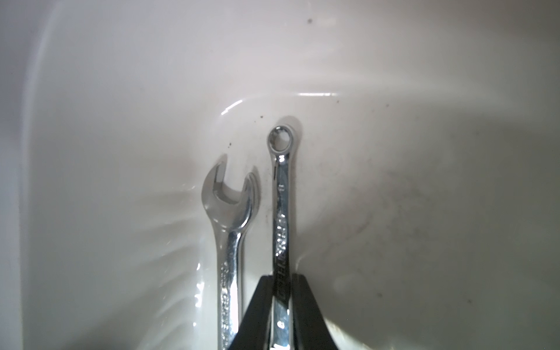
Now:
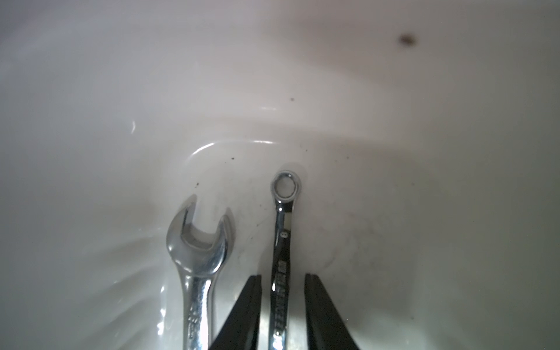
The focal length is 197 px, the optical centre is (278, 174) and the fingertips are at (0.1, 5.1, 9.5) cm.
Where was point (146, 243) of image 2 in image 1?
[185, 198]
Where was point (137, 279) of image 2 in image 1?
[178, 228]
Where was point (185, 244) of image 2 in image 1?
[216, 199]
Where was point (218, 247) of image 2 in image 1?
[244, 203]
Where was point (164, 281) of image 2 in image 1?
[202, 233]
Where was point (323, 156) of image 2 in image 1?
[357, 111]
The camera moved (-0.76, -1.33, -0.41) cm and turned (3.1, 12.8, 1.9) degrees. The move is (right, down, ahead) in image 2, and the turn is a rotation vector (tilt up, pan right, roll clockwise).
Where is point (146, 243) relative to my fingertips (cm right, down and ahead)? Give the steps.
In image 1: (185, 198)
Lens distortion: small
Without the rotation = (185, 198) rotated by (-3.1, -12.8, -1.9) degrees = (124, 218)
Parallax in y = 218 − 243 = -25 px
Pixels from centre = 218 − 174 = 44 px
Depth = (focal length × move down − pixels from centre × move ahead) / parallax = (197 × (-1.33) − 44 × (-0.41)) / (-25) = (-262.01 − (-18.04)) / (-25) = -243.97 / (-25) = 9.8 cm
Right of the camera ≈ -6.6 cm
Down from the camera ≈ 3.2 cm
From the fingertips = (right, down, depth) − fingertips = (-6.6, 3.2, 9.8) − (0.1, 5.1, 9.5) = (-6.7, -1.9, 0.3) cm
Would the fingertips close on that exact spot? no
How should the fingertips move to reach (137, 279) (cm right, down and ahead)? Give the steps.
In image 1: (178, 228)
Lens distortion: small, but non-square pixels can throw off triangulation
Estimated depth ≈ 10.5 cm
Right of the camera ≈ -7.6 cm
Down from the camera ≈ 5.3 cm
From the fingertips = (right, down, depth) − fingertips = (-7.6, 5.3, 10.5) − (0.1, 5.1, 9.5) = (-7.7, 0.2, 1.0) cm
Would the fingertips close on that exact spot? no
